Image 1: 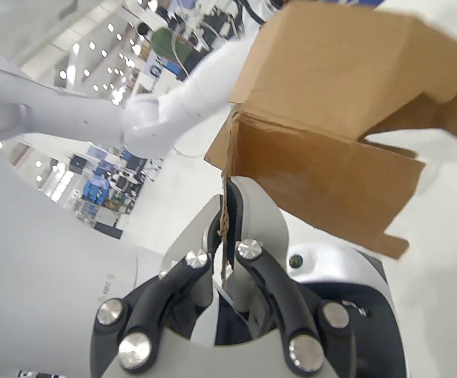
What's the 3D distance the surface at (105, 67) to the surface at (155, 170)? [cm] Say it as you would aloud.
Three hundred fourteen centimetres

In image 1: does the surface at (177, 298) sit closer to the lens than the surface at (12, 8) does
Yes

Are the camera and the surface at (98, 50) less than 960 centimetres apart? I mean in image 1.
Yes

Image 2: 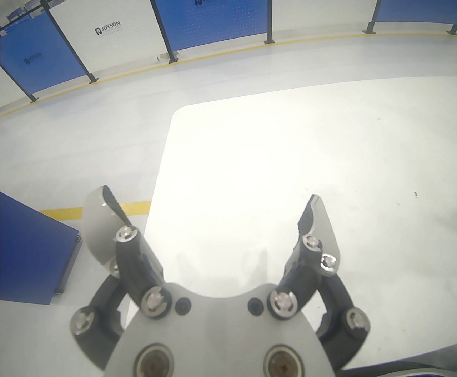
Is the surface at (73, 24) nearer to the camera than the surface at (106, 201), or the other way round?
The surface at (106, 201)

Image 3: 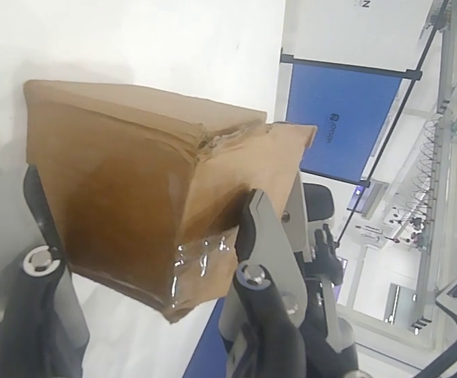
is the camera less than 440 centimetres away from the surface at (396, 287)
No

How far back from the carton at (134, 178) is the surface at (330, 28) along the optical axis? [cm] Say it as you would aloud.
Two hundred ninety-eight centimetres

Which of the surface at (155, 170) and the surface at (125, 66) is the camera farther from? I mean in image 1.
The surface at (125, 66)

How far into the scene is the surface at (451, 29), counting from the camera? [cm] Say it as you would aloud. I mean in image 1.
Thirty-two centimetres

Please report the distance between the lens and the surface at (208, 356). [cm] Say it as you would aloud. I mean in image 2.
Five centimetres

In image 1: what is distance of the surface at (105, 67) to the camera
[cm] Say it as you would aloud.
Five hundred sixty-three centimetres

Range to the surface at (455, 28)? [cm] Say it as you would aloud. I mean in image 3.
Four hundred fifty-two centimetres

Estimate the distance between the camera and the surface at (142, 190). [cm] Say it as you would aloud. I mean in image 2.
One hundred twenty-seven centimetres

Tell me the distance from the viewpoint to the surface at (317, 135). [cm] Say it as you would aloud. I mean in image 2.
Thirty-eight centimetres

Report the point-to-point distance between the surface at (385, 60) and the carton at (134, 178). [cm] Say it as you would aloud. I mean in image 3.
Three hundred forty-eight centimetres

